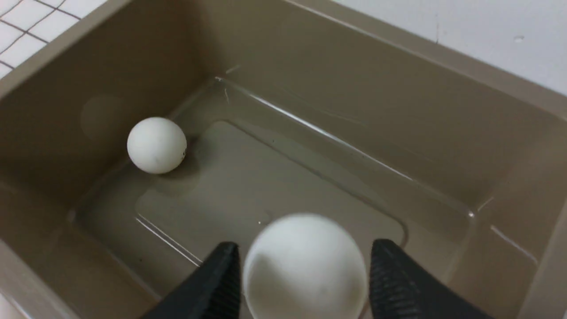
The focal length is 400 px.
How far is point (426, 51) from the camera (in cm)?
23.0
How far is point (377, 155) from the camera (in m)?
0.30
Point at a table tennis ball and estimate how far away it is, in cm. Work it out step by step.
Location: (156, 138)
Edges: (127, 145), (186, 145)
Span in the image = 186 - 127 = 59 px
Actual span ~ 4.2 cm
Distance = focal length * actual span / span in the image = 400 * 4.2 / 59 = 28.5 cm
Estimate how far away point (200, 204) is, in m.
0.29
